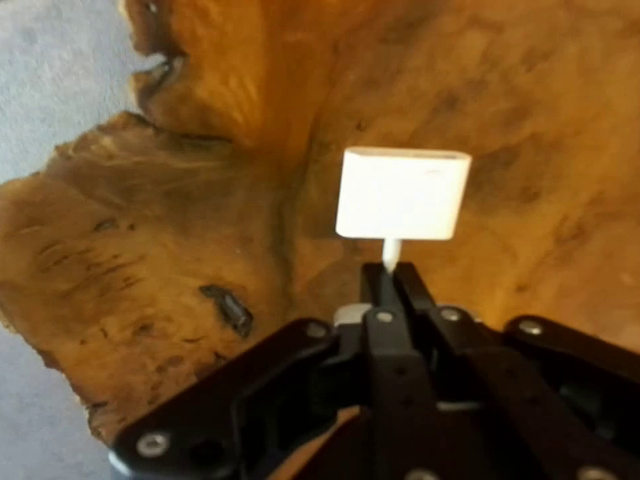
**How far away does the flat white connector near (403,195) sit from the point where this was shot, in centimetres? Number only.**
14.0

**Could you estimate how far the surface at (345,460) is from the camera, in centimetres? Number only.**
8.4

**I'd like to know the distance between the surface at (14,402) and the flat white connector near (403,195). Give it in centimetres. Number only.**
20.5

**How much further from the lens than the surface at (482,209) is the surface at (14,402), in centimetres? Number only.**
3.4

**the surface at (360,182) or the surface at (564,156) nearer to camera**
surface at (360,182)

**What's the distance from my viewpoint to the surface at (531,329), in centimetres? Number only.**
12.2

